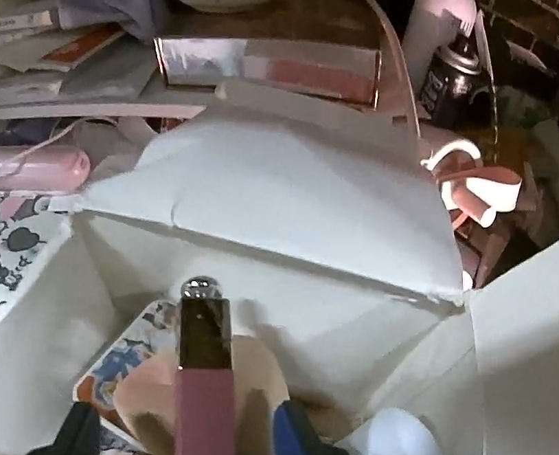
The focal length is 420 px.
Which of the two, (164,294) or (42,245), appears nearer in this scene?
(164,294)

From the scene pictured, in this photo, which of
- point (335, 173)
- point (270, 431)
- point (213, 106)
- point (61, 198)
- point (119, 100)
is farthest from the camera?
point (61, 198)

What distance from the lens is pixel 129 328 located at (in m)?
0.16

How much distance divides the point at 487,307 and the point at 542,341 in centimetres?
2.4

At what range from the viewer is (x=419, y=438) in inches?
4.31

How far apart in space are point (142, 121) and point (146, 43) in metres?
0.08

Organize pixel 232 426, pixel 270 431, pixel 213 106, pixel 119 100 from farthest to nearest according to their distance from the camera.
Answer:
1. pixel 119 100
2. pixel 213 106
3. pixel 270 431
4. pixel 232 426

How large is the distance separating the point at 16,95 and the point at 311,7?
0.26m

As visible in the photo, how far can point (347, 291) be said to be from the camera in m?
0.14

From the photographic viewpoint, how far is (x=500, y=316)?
4.41 inches

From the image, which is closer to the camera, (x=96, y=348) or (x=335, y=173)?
(x=96, y=348)

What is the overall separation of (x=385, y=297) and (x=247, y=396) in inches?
2.41

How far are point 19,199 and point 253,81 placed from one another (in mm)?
232

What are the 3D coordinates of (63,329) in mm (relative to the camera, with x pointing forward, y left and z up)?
(140, 81, -37)

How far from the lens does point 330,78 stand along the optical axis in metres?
0.28

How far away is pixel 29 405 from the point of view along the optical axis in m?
0.12

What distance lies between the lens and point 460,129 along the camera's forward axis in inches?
14.10

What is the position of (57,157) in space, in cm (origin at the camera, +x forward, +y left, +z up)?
(33.2, 19.1, 6.8)

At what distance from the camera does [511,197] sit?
30.0 cm

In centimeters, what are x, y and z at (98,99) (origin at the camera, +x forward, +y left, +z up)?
(30.1, 13.6, 10.6)

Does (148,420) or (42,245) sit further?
(42,245)

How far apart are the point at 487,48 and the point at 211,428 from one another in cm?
38.3

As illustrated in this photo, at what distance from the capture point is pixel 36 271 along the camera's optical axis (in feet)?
0.43
